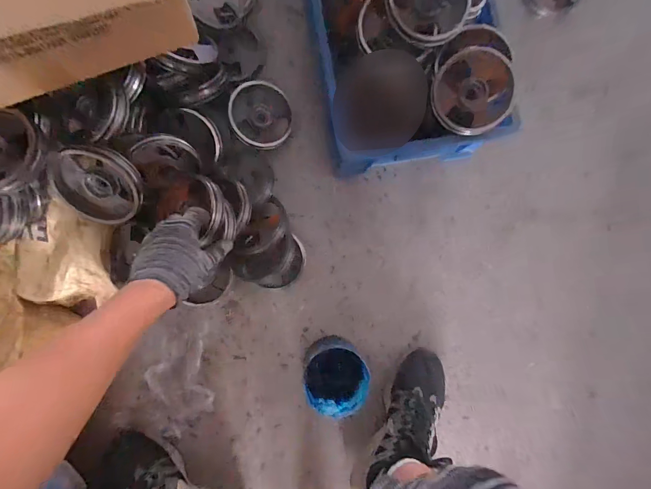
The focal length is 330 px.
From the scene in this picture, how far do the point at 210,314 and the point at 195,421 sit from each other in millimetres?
196

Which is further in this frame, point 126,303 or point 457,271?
point 457,271

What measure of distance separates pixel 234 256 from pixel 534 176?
0.62 metres

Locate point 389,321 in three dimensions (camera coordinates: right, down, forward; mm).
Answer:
(125, 150, 647)

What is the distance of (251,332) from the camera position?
0.63 m

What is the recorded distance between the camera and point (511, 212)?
0.67m

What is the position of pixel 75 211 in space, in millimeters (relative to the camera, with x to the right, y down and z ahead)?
(-374, -50, 496)

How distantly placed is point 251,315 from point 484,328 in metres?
0.47

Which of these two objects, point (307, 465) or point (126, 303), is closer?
point (126, 303)

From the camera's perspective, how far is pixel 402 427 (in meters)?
0.56

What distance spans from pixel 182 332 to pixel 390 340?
0.39 meters

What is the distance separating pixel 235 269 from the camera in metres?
0.61

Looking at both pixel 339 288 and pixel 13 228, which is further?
pixel 339 288

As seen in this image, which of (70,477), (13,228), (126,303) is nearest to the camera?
(126,303)

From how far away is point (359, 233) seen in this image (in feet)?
2.12

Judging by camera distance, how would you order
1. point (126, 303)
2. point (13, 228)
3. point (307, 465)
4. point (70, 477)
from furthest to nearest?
point (307, 465)
point (70, 477)
point (13, 228)
point (126, 303)

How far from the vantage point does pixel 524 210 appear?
67.3cm

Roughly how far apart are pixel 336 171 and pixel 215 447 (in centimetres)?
55.9

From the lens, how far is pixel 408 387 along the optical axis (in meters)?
0.59

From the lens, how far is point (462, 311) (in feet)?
2.19

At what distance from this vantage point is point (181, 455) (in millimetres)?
600

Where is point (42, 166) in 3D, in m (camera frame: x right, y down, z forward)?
(-0.394, -0.108, 0.461)

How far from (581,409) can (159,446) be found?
802 millimetres
